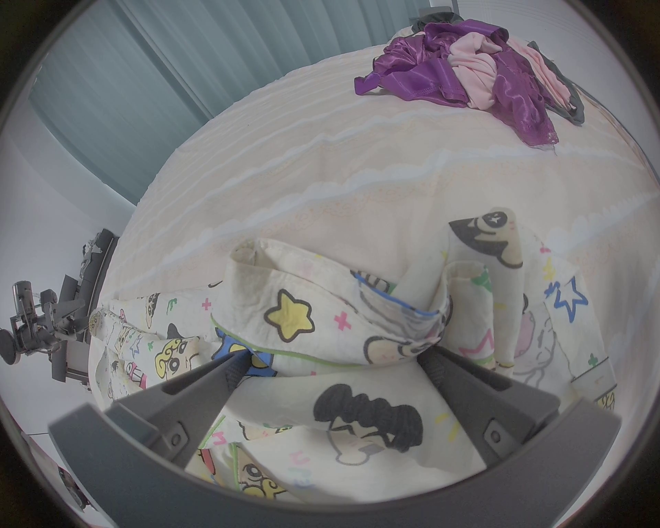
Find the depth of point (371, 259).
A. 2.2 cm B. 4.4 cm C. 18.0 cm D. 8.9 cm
D
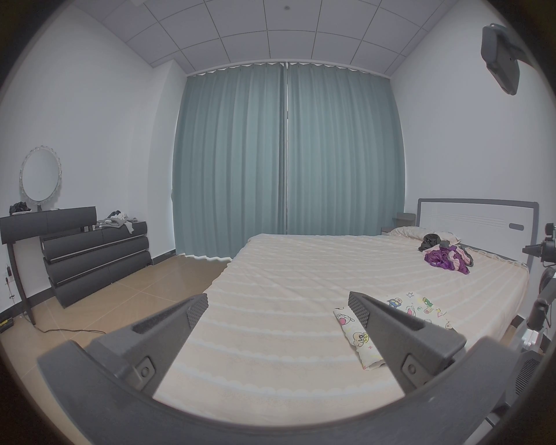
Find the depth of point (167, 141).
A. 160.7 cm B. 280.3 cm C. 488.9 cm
A
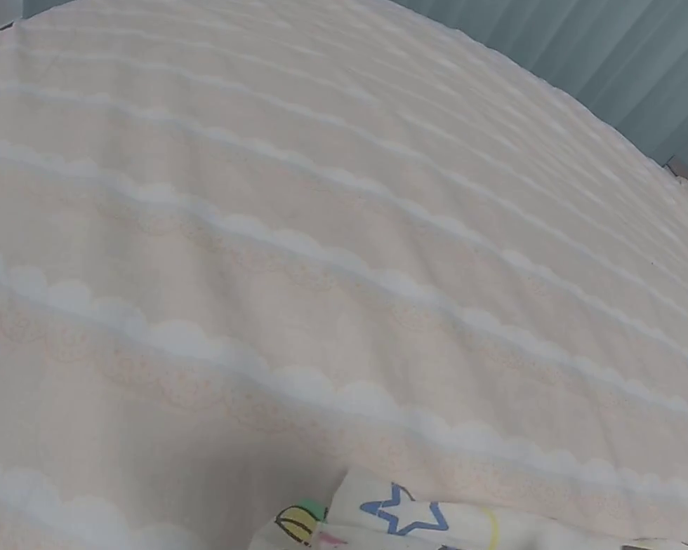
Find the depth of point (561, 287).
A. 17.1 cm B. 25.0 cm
B
